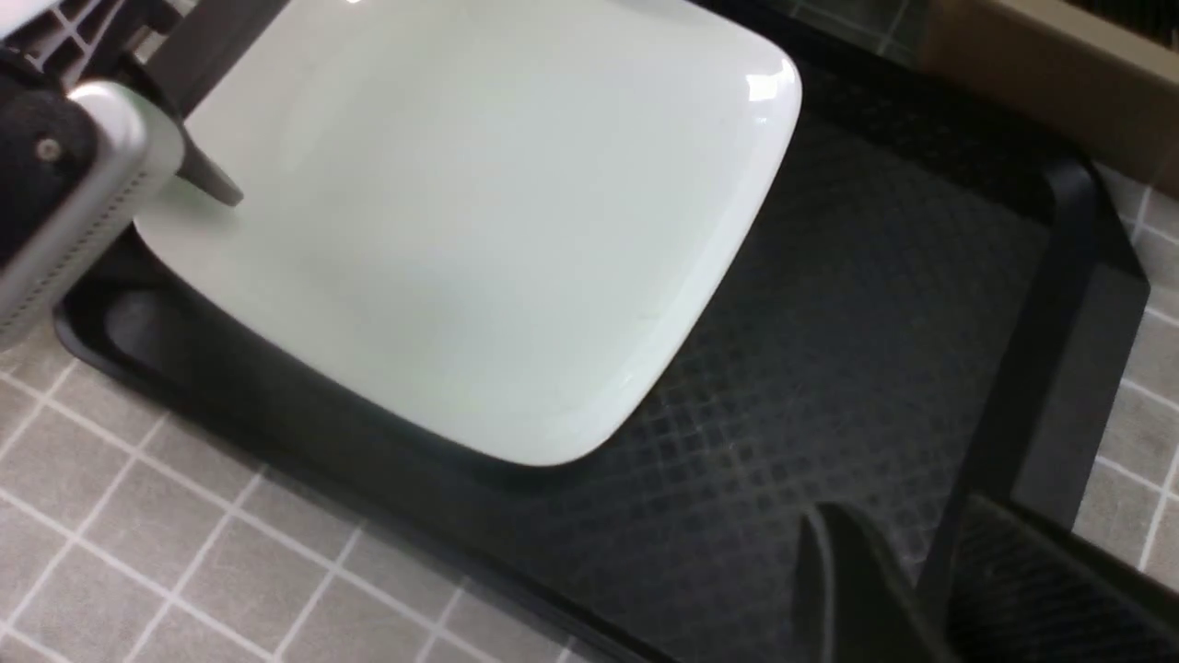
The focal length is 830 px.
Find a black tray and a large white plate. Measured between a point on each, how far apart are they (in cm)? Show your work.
Black tray: pixel (890, 378), depth ≈ 36.7 cm
Large white plate: pixel (501, 157), depth ≈ 39.1 cm
Gap across the image ≈ 20.2 cm
Depth gap = 39.1 − 36.7 = 2.4 cm
Distance = √(gap across the image² + depth gap²) = √(20.2² + 2.4²) = 20.3 cm
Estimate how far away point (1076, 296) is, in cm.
35.5
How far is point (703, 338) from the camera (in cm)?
37.0
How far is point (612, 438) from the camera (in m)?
0.35
